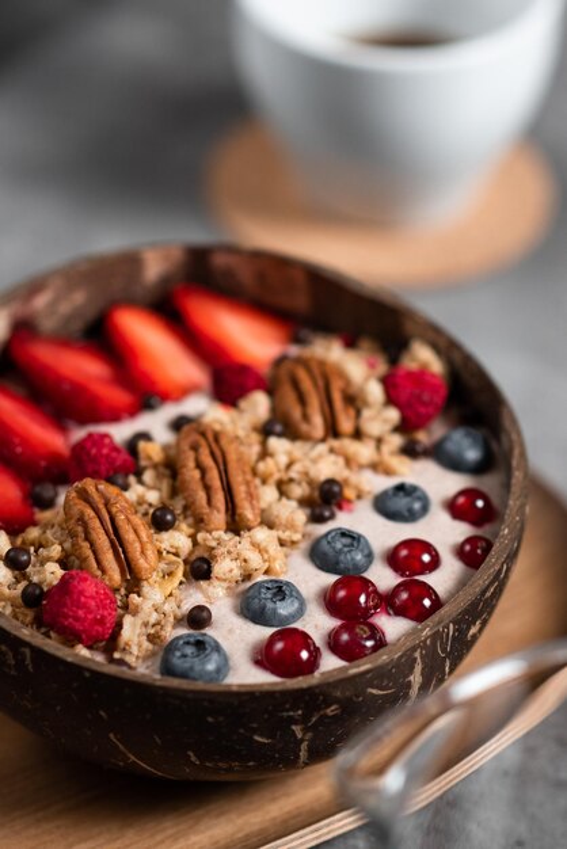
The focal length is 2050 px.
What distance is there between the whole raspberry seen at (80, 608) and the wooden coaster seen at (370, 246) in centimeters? 26.0 cm
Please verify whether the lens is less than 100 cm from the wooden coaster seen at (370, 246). Yes
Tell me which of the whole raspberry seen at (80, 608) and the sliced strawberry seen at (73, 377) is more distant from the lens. The sliced strawberry
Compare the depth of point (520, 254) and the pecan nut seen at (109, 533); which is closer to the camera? The pecan nut seen at (109, 533)
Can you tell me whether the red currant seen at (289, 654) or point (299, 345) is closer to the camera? The red currant seen at (289, 654)
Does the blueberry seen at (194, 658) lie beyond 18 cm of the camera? Yes
